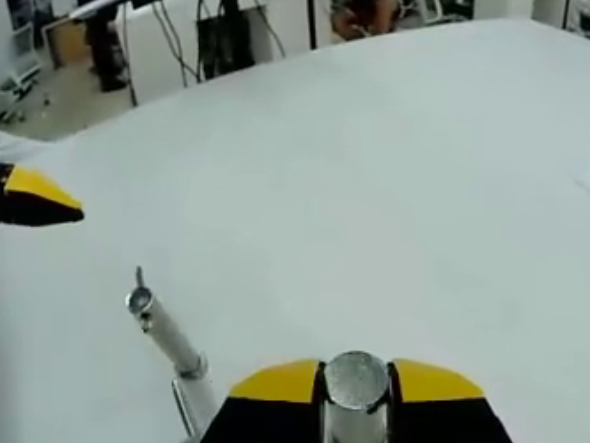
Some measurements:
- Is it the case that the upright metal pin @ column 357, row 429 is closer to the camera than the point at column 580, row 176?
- Yep.
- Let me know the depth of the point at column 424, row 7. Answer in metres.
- 2.058 m.
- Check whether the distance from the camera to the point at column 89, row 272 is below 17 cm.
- Nope.
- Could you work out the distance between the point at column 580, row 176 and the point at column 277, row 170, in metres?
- 0.266 m.
